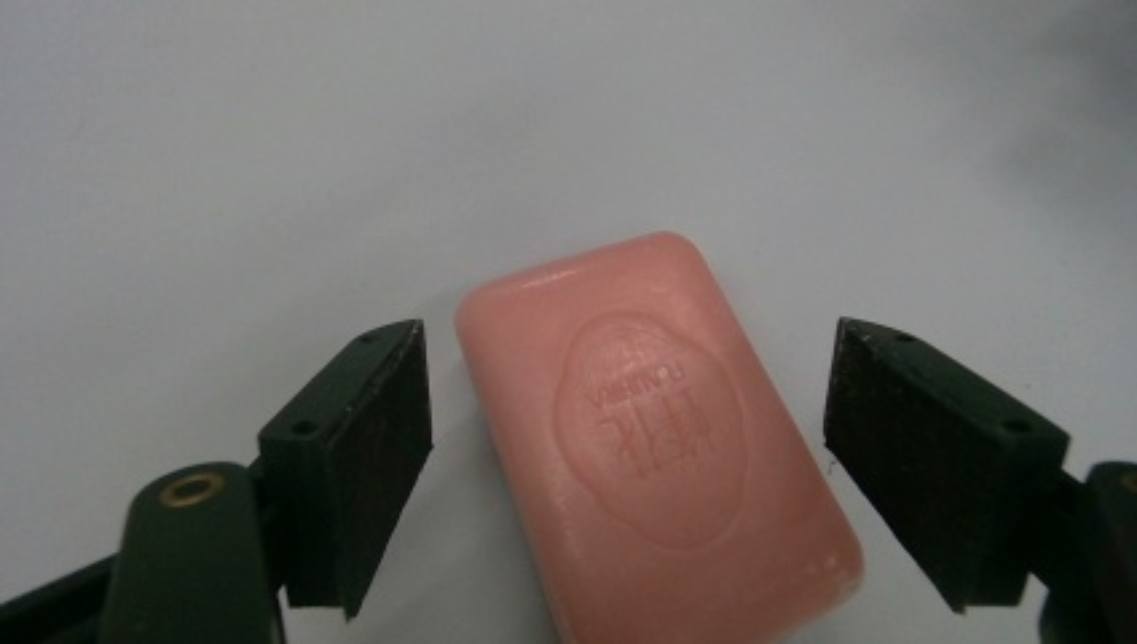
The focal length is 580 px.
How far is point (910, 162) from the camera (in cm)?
16.4
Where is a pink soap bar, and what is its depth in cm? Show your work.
Pixel: (693, 540)
Opposite edges: (517, 500), (783, 409)
Size in pixels = sqrt((783 - 517)**2 + (500 - 409)**2) = 281 px
True size ~ 5.0 cm
Distance = focal length * true size / size in pixels = 580 * 5.0 / 281 = 10.3 cm
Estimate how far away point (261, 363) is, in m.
0.132
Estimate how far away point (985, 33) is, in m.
0.188
